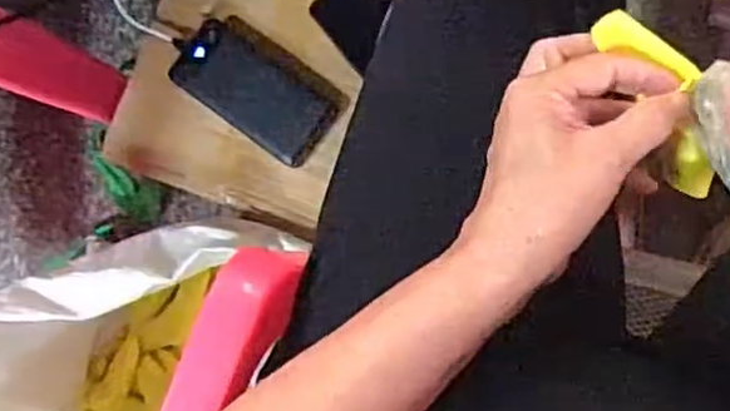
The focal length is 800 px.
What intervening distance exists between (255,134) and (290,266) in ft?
1.115

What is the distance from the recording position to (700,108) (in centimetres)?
34.9

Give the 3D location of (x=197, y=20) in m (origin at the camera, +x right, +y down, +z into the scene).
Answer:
(-0.153, -0.176, 0.814)

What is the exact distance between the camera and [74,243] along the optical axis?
105.1cm

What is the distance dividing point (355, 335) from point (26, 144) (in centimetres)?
85.7

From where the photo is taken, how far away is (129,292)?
0.702 metres

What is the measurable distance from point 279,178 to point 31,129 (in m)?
0.454

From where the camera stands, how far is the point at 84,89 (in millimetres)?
974

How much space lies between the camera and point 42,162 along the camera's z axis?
1.073 meters

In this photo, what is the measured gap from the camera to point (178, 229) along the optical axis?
72.2 cm

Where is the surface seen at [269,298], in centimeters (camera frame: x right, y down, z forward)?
(-4.8, 5.1, 44.0)

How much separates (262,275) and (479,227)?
148 mm

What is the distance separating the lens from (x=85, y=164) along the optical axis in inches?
41.17

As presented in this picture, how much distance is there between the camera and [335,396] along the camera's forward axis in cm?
33.1

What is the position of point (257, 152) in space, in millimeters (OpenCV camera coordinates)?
(-94, -48, 778)

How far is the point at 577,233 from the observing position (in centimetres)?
33.6

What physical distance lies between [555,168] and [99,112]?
0.741m

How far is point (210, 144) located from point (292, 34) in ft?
0.430
